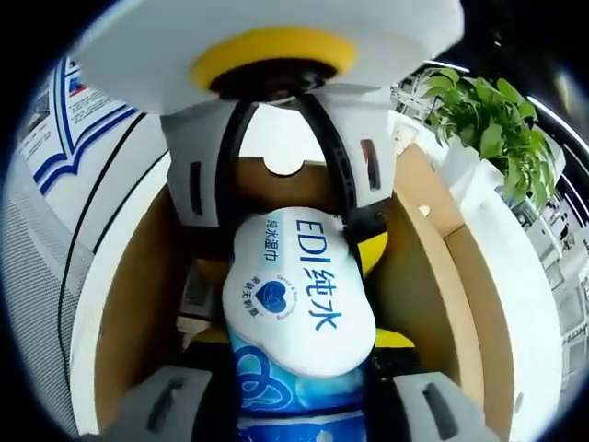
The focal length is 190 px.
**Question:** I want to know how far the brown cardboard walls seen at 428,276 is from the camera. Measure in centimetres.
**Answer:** 8.4

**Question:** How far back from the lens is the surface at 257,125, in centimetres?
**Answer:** 41.5

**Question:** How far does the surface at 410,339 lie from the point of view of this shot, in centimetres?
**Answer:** 8.4

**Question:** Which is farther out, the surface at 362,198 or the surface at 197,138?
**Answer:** surface at 362,198

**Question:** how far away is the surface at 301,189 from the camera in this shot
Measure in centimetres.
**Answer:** 14.2

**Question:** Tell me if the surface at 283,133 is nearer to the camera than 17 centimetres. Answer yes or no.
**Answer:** No.

